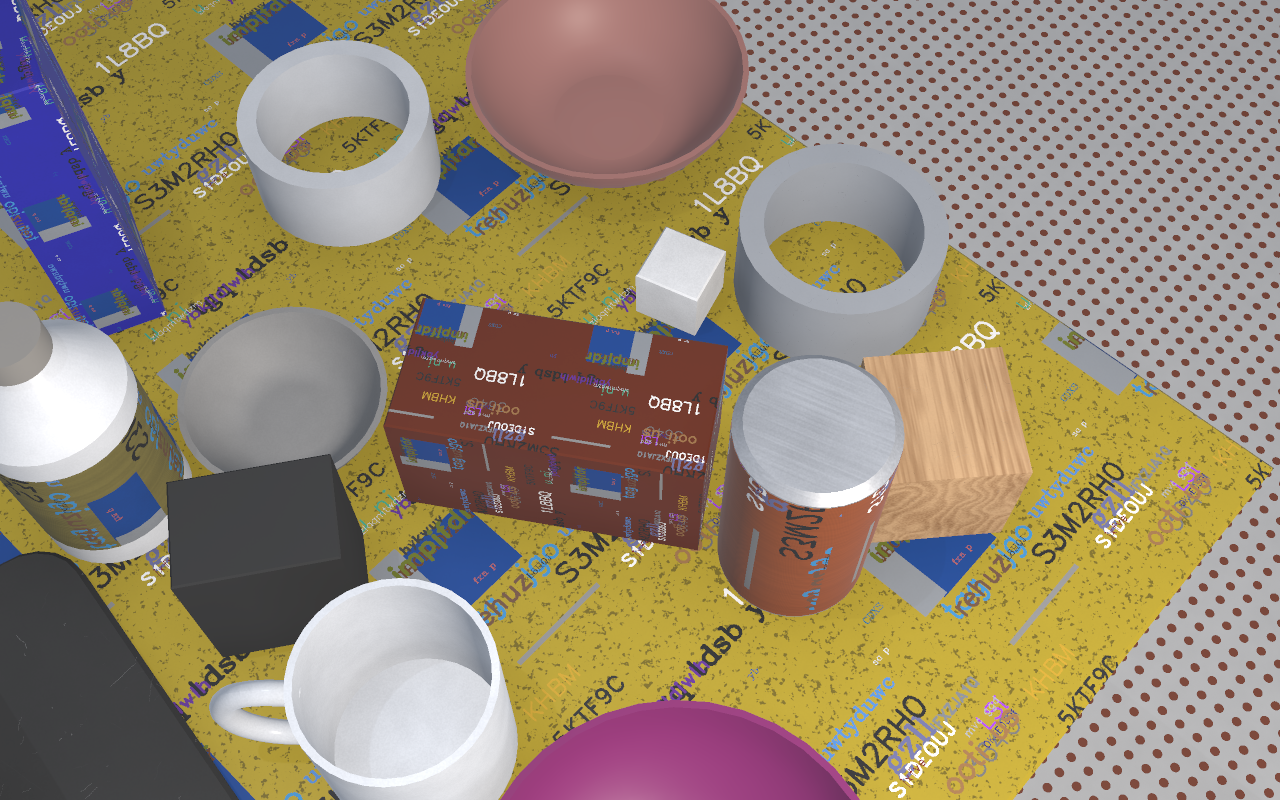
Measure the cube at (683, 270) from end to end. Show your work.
True size ≈ 4.4 cm
Edge pixels: (661, 321), (697, 239)
Apparent size = sqrt((697 - 661)^2 + (321 - 239)^2) = 90 px
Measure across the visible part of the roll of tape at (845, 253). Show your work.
True size ≈ 9.6 cm
Edge pixels: (738, 239), (942, 266)
Apparent size = sqrt((942 - 738)^2 + (266 - 239)^2) = 206 px
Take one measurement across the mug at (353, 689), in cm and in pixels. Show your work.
True size ≈ 11.0 cm
Edge pixels: (221, 689), (506, 689)
Apparent size = 506 - 221 = 285 px
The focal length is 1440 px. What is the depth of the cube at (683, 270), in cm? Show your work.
Distance = focal length * true size / apparent size = 1440 * 4.4 / 90 = 70.4 cm
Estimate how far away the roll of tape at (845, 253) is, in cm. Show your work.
Distance = focal length * true size / apparent size = 1440 * 9.6 / 206 = 67.1 cm
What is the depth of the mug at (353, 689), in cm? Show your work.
Distance = focal length * true size / apparent size = 1440 * 11.0 / 285 = 55.6 cm
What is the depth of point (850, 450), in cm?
54.2
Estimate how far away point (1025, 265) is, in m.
1.85
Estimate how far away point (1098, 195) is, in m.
1.91
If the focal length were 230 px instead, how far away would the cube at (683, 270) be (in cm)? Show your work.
Distance = focal length * true size / apparent size = 230 * 4.4 / 90 = 11.2 cm
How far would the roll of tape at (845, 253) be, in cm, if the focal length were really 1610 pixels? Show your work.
Distance = focal length * true size / apparent size = 1610 * 9.6 / 206 = 75.0 cm
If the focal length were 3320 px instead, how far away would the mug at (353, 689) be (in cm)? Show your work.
Distance = focal length * true size / apparent size = 3320 * 11.0 / 285 = 128.1 cm
